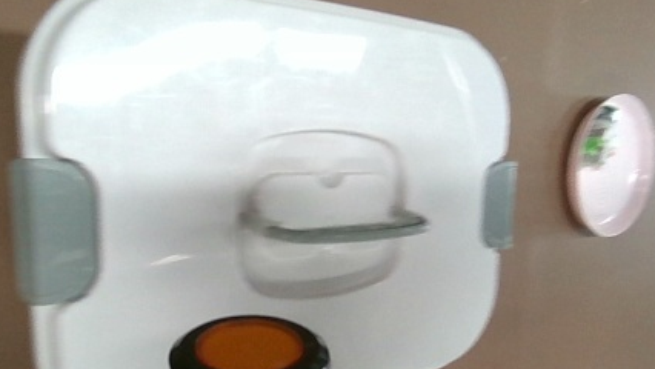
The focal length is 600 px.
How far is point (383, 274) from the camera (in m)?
0.386
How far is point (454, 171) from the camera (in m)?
0.405
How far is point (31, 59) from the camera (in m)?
0.256
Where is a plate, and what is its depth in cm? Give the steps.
Position in the image: (614, 145)
Edges: (611, 97), (611, 236)
Span in the image = 236 - 97 = 139 px
Real span ≈ 18.2 cm
Distance = focal length × real span / span in the image = 600 × 18.2 / 139 = 78.6 cm
